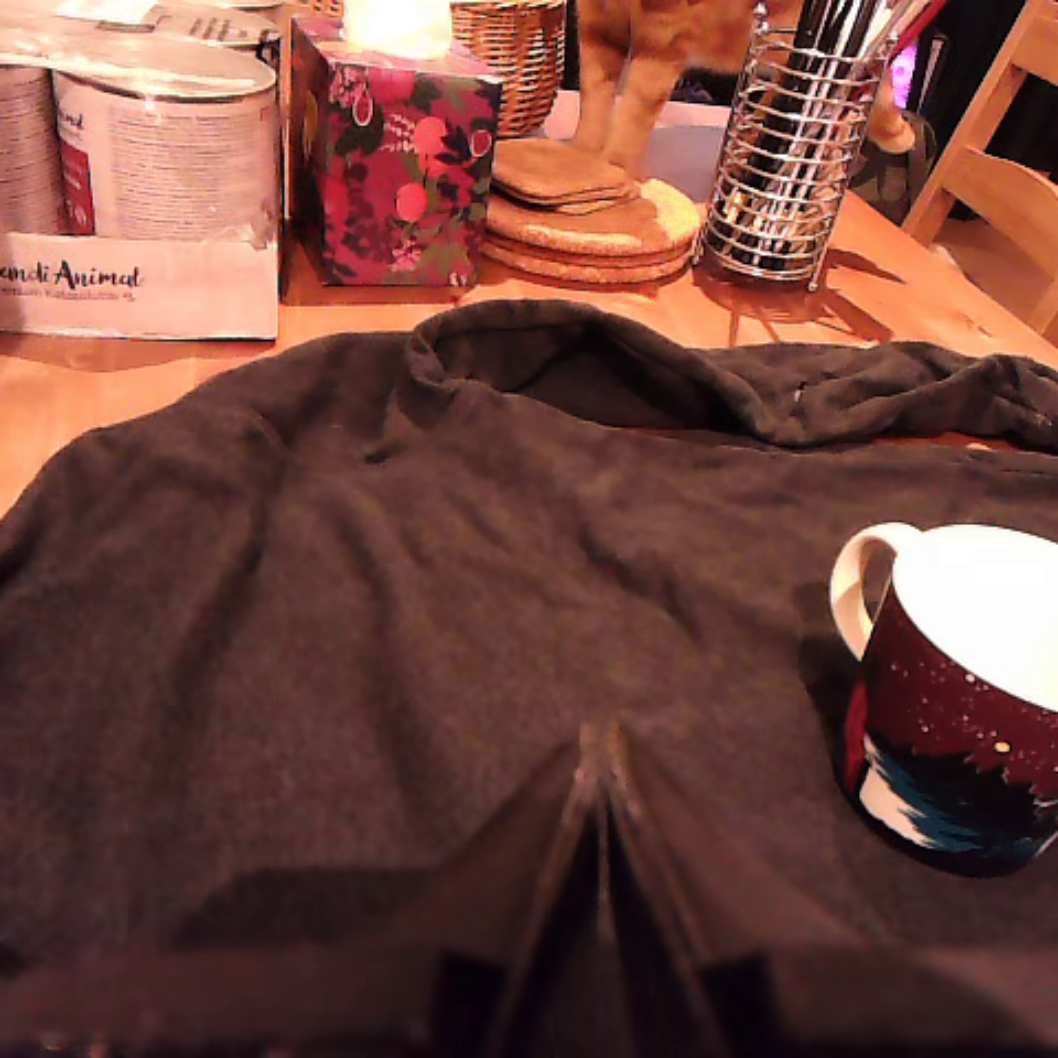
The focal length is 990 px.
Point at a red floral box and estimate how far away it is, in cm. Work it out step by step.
Pixel: (397, 170)
Edges: (389, 285), (396, 58)
Apparent size = √((396 - 389)² + (285 - 58)²) = 227 px
True size ≈ 12.2 cm
Distance = focal length · true size / apparent size = 990 · 12.2 / 227 = 53.2 cm
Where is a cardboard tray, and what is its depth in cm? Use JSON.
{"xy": [111, 292], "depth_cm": 47.8}
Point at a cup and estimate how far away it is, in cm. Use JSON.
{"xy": [1003, 688], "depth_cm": 25.9}
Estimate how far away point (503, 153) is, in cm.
68.3
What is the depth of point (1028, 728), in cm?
26.2
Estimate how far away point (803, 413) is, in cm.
50.4
